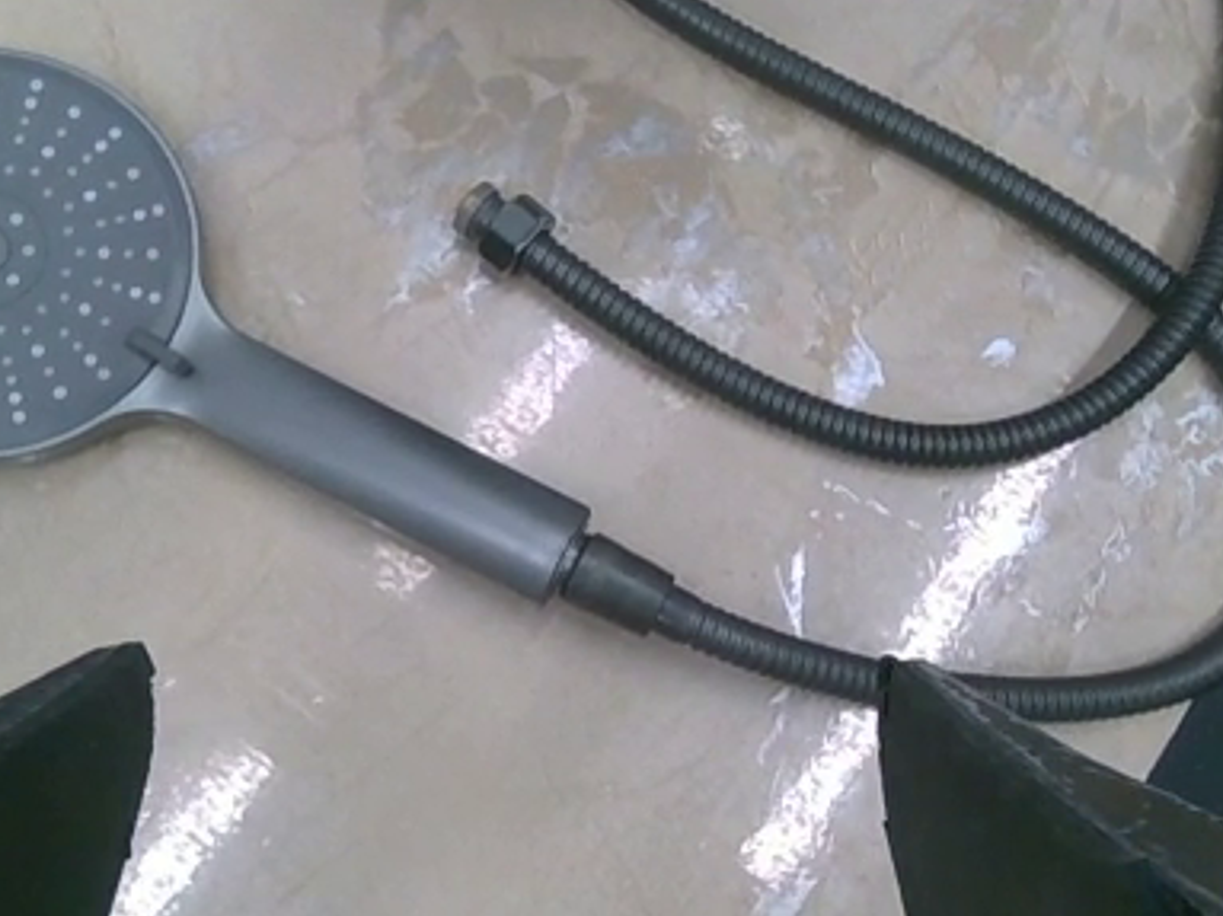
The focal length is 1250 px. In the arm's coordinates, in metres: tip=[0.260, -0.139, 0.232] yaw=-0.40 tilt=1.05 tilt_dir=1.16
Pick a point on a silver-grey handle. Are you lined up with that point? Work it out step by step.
Silver-grey handle: pixel (416, 480)
Going straight down, the gripper lands at: (522, 709)
Offset right in the picture ≈ -0.029 m
Offset up in the picture ≈ 0.061 m
Picture right, in the arm's axes = (cos(yaw), sin(yaw)) = (cos(-0.40), sin(-0.40)) = (0.921, -0.389)
Picture up, in the arm's axes = (-sin(yaw), cos(yaw)) = (0.389, 0.921)
Move = offset right × picture right + offset up × picture up = -0.029 × (0.921, -0.389) + 0.061 × (0.389, 0.921) = (-0.003, 0.067) m
New position = tip + move = (0.260, -0.139) + (-0.003, 0.067) = (0.257, -0.072) m
Length of the move = √((-0.003)² + 0.067²) = 0.067 m
Lined up (within 0.02 m)? 0.067 ≥ 0.02, so no
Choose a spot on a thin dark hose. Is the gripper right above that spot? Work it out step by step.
Thin dark hose: pixel (1189, 295)
Going straight down, the gripper lands at: (522, 709)
Offset right in the picture ≈ 0.200 m
Offset up in the picture ≈ 0.122 m
Picture right, in the arm's axes = (cos(yaw), sin(yaw)) = (cos(-0.40), sin(-0.40)) = (0.921, -0.389)
Picture up, in the arm's axes = (-sin(yaw), cos(yaw)) = (0.389, 0.921)
Move = offset right × picture right + offset up × picture up = 0.200 × (0.921, -0.389) + 0.122 × (0.389, 0.921) = (0.232, 0.035) m
New position = tip + move = (0.260, -0.139) + (0.232, 0.035) = (0.492, -0.104) m
Length of the move = √(0.232² + 0.035²) = 0.235 m
Lined up (within 0.02 m)? 0.235 ≥ 0.02, so no
